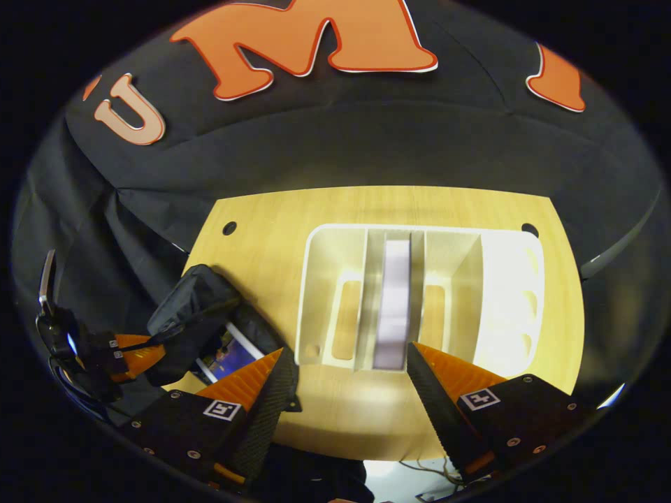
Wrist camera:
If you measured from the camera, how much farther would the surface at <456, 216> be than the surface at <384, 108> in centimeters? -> 19.3
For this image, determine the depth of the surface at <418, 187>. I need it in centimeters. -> 56.2
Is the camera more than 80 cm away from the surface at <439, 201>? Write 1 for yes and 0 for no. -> 0
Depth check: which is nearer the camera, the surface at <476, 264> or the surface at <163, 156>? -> surface at <476, 264>
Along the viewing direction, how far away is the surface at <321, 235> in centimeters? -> 33.3
